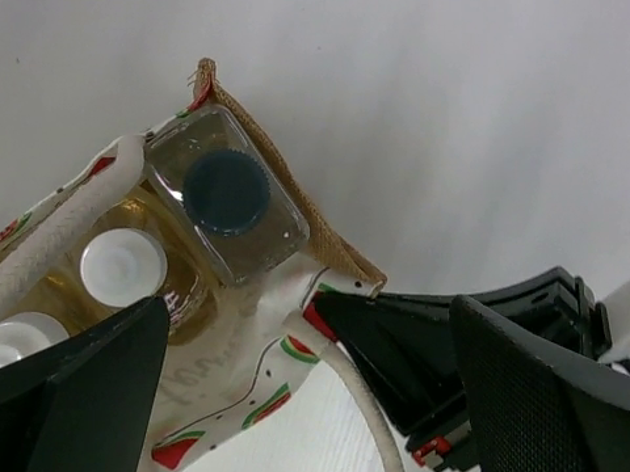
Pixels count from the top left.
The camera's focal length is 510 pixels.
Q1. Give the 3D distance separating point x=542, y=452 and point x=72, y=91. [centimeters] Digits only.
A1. 37.1

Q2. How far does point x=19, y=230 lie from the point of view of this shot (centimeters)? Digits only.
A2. 21.2

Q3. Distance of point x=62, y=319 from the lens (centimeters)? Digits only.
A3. 19.7

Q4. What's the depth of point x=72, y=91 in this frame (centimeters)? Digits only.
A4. 36.0

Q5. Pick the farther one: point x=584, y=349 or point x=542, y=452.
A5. point x=584, y=349

